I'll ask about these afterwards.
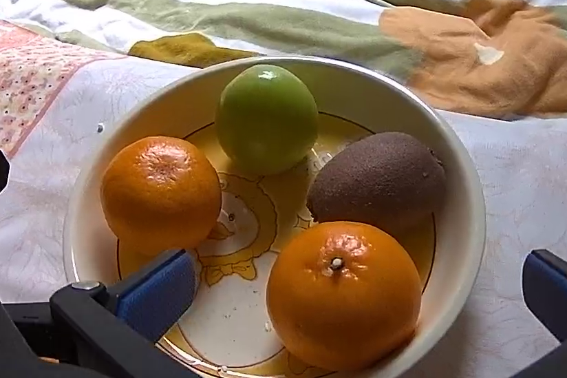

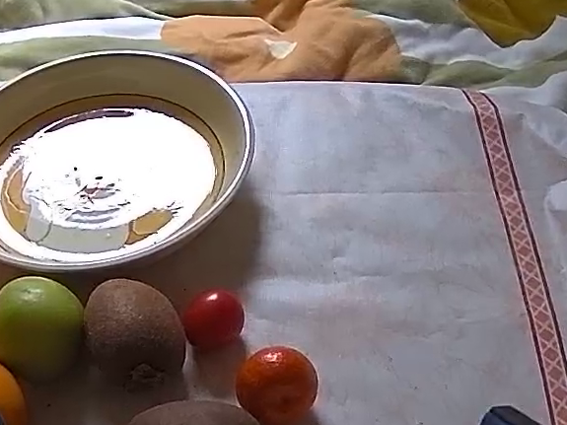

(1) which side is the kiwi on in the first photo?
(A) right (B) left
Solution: A
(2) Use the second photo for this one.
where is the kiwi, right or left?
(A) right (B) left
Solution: B
